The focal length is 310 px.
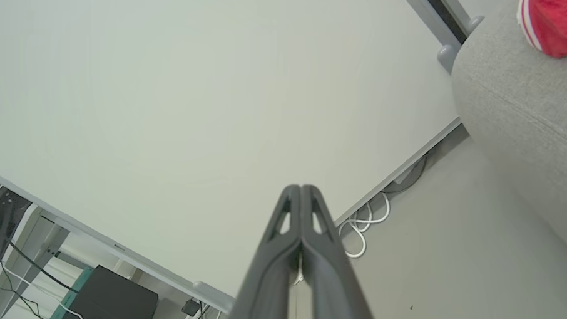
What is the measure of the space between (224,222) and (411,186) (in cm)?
53.4

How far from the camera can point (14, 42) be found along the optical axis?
0.66 m

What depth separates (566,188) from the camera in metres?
0.22

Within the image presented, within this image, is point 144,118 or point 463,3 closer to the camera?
point 463,3

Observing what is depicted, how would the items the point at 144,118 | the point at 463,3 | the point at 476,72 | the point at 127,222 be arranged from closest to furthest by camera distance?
the point at 476,72 → the point at 463,3 → the point at 144,118 → the point at 127,222

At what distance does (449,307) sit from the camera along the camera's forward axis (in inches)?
21.20

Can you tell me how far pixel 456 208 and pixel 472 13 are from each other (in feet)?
1.37

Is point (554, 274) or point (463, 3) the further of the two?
point (463, 3)

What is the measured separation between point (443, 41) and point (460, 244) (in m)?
0.43

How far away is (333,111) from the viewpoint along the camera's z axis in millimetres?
723

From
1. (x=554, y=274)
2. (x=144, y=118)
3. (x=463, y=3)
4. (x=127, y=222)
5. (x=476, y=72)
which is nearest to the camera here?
(x=476, y=72)

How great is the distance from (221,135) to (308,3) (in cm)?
34.5

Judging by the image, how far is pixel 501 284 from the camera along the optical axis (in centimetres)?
49.0

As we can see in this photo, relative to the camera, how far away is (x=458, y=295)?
21.15 inches

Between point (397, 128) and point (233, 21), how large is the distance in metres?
0.44

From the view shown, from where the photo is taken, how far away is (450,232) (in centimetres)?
63.9

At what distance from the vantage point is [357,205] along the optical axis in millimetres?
841

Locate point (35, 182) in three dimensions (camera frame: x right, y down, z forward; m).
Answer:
(-0.643, 0.059, 0.815)

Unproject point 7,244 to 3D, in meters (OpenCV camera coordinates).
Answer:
(-0.962, 0.296, 1.075)

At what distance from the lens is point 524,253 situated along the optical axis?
1.612ft

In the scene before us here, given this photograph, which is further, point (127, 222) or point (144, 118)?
point (127, 222)

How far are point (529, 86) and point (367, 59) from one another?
0.43 meters

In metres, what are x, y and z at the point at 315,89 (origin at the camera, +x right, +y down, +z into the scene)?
(0.073, -0.156, 0.700)
